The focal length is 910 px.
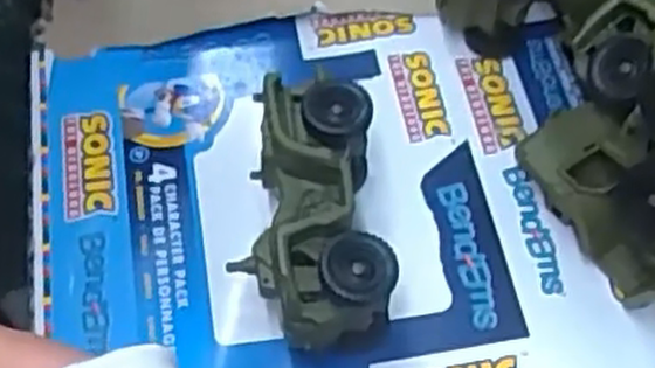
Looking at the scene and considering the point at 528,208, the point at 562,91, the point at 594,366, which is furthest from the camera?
the point at 562,91

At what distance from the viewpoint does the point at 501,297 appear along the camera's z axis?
0.587m

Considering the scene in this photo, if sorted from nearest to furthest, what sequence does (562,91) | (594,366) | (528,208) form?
(594,366)
(528,208)
(562,91)

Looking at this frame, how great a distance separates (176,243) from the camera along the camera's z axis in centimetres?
60.8

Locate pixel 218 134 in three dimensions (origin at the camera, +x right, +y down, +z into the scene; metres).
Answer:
(-0.078, -0.035, 0.655)

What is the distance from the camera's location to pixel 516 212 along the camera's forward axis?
2.036ft

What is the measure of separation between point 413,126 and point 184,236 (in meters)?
0.182

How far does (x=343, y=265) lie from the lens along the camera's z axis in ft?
1.692

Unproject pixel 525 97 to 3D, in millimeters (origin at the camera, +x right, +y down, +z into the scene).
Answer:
(143, -62, 663)

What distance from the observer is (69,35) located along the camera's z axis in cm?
74.2

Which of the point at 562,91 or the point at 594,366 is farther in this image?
the point at 562,91

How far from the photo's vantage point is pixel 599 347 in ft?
1.852

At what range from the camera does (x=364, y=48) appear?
70.0 centimetres

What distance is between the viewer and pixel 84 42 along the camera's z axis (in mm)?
748

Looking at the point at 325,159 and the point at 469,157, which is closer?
the point at 325,159

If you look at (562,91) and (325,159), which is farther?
(562,91)

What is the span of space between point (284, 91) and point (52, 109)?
186 mm

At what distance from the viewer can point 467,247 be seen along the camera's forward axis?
60.5cm

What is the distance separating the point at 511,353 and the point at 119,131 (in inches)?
12.34

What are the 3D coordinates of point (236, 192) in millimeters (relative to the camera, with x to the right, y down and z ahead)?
(-61, 6, 613)

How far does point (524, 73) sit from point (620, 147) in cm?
13.8

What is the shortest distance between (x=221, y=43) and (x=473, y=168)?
0.709 ft

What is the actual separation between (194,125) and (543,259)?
0.861 feet
